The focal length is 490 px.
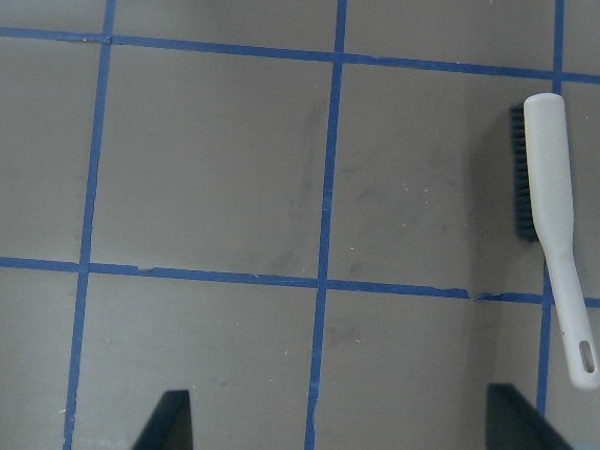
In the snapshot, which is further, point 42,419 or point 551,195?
point 42,419

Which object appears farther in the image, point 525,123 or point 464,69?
point 464,69

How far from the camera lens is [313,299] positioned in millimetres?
501

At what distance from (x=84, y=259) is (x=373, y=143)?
32.2cm

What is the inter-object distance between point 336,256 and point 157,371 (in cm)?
21.7

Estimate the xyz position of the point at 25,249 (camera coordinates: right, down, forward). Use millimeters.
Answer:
(-280, 25, 494)

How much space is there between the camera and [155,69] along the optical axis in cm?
50.3

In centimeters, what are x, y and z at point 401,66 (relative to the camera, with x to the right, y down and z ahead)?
(10.7, -16.7, 51.0)

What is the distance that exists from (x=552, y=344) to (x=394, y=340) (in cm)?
16.6

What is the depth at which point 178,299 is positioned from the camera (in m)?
0.497

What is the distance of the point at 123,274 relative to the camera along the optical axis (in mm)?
496

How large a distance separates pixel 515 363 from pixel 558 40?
346mm

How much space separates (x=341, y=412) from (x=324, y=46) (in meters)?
0.381

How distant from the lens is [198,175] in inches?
19.73

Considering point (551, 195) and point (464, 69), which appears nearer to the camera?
point (551, 195)

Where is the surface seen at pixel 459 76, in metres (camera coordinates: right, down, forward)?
(0.168, -0.157, 0.512)

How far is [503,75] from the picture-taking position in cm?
51.3

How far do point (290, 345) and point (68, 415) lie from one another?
0.236 meters

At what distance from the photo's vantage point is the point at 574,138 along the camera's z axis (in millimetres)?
513

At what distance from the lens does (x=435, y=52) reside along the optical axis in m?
0.511

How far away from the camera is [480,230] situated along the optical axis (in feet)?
1.668
